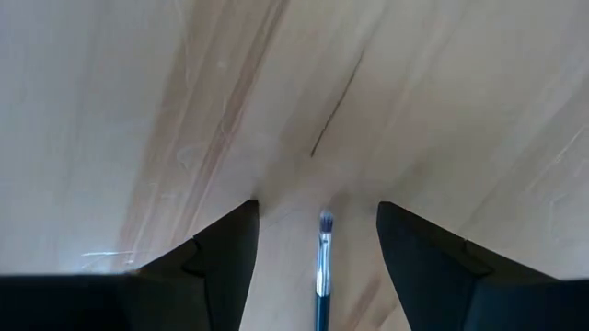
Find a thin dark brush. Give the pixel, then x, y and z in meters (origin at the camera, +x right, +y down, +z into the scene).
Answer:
[321, 275], at (0.012, 0.046, 0.123)

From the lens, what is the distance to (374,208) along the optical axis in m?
0.11

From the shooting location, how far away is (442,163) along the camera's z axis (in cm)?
10.5

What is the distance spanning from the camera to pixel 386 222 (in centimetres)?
9.7

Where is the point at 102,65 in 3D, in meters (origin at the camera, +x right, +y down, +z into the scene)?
(-0.058, -0.030, 0.090)

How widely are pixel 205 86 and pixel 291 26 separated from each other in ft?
0.10

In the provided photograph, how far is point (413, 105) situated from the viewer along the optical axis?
0.318 feet

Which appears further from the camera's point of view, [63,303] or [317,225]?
[317,225]

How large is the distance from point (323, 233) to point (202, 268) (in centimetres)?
6.2

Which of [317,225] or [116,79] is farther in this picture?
[317,225]

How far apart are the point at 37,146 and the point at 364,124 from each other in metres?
0.11

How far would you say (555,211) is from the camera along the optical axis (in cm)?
11.5

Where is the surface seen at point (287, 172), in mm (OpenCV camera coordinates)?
(-2, 3, 106)

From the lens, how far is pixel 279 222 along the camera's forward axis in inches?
4.50

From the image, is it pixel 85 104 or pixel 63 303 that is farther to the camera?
pixel 85 104

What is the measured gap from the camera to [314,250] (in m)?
0.12

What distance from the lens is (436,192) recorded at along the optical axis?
0.361 ft
